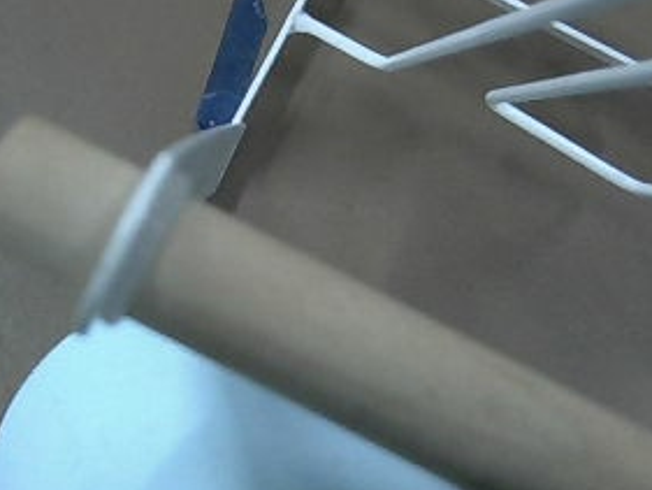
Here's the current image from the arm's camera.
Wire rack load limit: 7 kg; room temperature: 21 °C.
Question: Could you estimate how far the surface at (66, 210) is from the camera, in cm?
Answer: In this image, the depth of the surface at (66, 210) is roughly 11.0cm.

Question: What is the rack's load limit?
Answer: 7 kg

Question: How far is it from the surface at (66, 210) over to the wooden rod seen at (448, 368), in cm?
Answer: The distance separating the surface at (66, 210) and the wooden rod seen at (448, 368) is roughly 4.3cm.

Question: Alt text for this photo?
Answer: A blurry close-up of a tan cylindrical object beside a white wire rack on a brown surface.

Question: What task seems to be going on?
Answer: A gripper seems to be picking up or placing a tan rod-like object near a white wire rack.

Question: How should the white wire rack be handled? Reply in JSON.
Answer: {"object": "white wire rack", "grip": "hold one of the wires firmly", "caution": "avoid snagging or bending the wires"}

